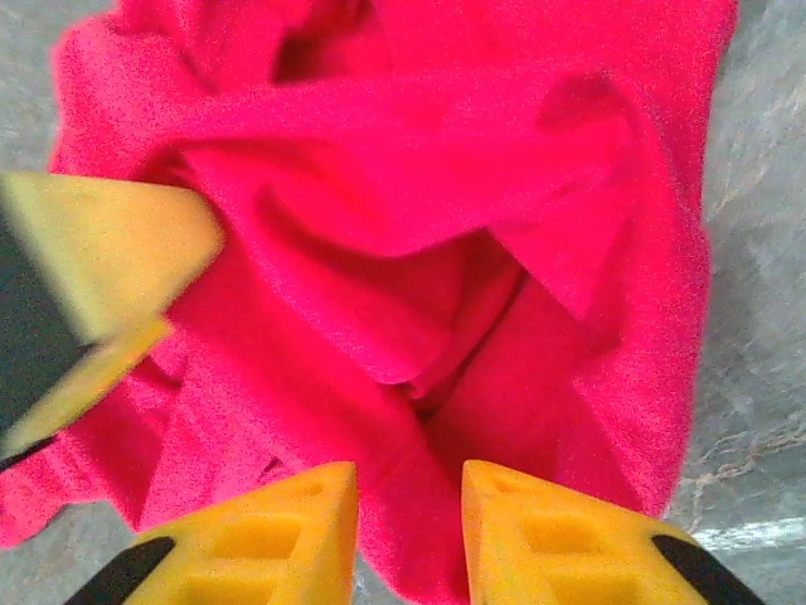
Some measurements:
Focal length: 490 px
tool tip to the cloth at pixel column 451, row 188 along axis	4.0 centimeters.
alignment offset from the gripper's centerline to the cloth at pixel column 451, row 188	0.9 centimeters right and 4.7 centimeters up.
